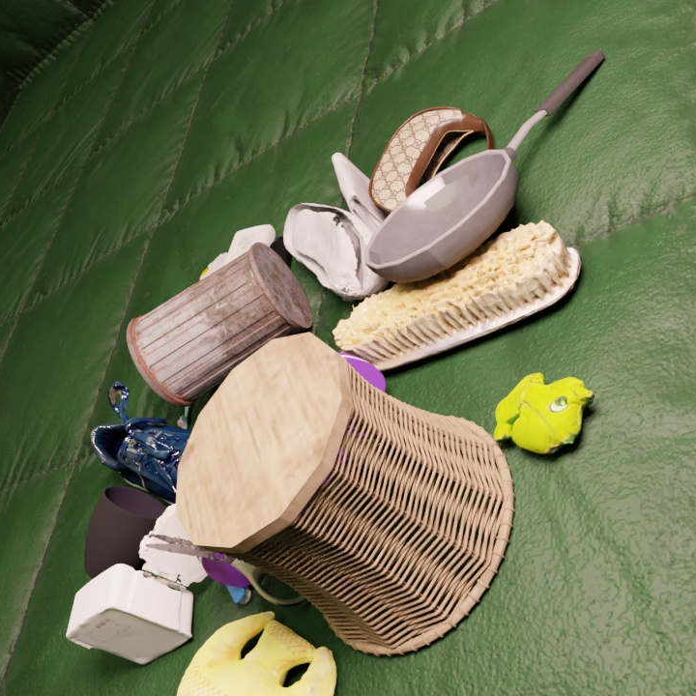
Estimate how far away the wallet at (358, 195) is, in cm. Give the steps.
Opposite edges: (340, 152), (374, 229)
True span across the line of sight ~ 10.4 cm
Apparent span = sqrt((374 - 340)**2 + (229 - 152)**2) = 84 px
Focal length ~ 890 px
Distance from the camera = focal length * true span / apparent span = 890 * 10.4 / 84 = 110.2 cm
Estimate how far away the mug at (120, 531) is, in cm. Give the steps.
Opposite edges: (131, 488), (94, 577)
True span across the line of sight ~ 11.9 cm
Apparent span = sqrt((131 - 94)**2 + (577 - 488)**2) = 96 px
Distance from the camera = focal length * true span / apparent span = 890 * 11.9 / 96 = 110.3 cm
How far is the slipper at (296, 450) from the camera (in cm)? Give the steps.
Opposite edges: (303, 333), (305, 598)
True span across the line of sight ~ 27.6 cm
Apparent span = sqrt((305 - 303)**2 + (598 - 333)**2) = 265 px
Distance from the camera = focal length * true span / apparent span = 890 * 27.6 / 265 = 92.7 cm
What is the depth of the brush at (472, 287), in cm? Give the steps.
Opposite edges: (353, 353), (574, 248)
True span across the line of sight ~ 24.4 cm
Apparent span = sqrt((574 - 353)**2 + (353 - 248)**2) = 245 px
Distance from the camera = focal length * true span / apparent span = 890 * 24.4 / 245 = 88.6 cm
